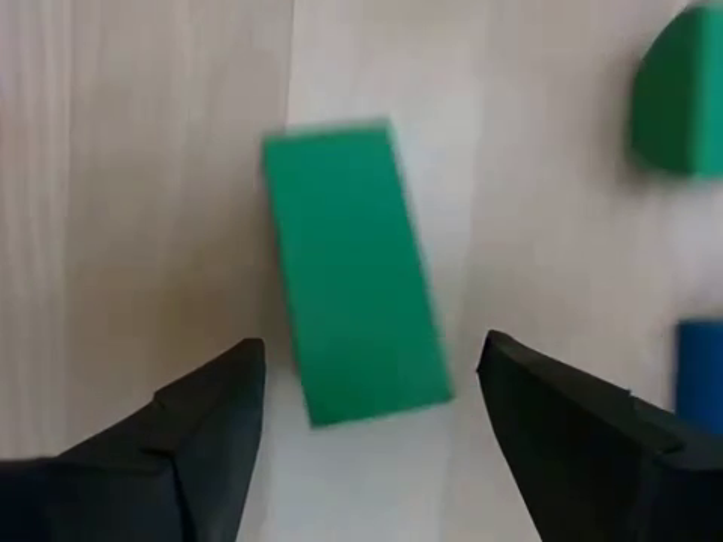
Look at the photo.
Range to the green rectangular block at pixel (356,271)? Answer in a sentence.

The green rectangular block at pixel (356,271) appears at a camera distance of 10 cm.

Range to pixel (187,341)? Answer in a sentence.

Pixel (187,341) appears at a camera distance of 11 cm.

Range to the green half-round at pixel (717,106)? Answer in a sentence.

The green half-round at pixel (717,106) appears at a camera distance of 11 cm.

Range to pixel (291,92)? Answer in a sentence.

Pixel (291,92) appears at a camera distance of 11 cm.

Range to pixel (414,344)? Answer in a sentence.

Pixel (414,344) appears at a camera distance of 10 cm.

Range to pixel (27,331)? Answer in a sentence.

Pixel (27,331) appears at a camera distance of 11 cm.

